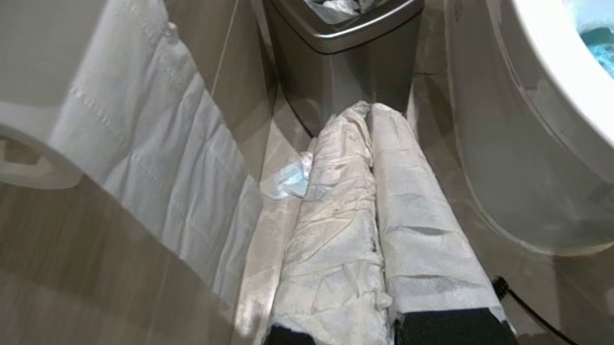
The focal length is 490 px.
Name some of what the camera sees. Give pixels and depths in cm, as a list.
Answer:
- paper roll [40,62]: 18.3 cm

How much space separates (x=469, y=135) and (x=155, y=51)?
66.0 centimetres

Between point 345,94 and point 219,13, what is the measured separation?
21.3 cm

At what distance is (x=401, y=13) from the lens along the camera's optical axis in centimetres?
61.0

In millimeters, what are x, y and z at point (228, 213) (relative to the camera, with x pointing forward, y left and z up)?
(380, 60, -31)

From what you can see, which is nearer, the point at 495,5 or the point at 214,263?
the point at 214,263

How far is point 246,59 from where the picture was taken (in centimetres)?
73.1

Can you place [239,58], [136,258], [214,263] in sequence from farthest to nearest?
[239,58] → [136,258] → [214,263]

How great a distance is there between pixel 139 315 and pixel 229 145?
20.4 centimetres

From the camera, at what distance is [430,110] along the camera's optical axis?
0.938 meters

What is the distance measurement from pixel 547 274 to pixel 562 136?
439mm

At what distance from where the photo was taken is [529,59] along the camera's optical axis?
420 mm

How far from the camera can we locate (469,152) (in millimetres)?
815

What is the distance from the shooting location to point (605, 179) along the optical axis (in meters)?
0.389

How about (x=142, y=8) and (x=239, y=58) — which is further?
(x=239, y=58)

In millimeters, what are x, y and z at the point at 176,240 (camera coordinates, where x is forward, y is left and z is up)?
(296, 78, -40)

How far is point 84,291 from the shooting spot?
0.368 meters

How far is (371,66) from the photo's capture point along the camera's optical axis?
0.662 m
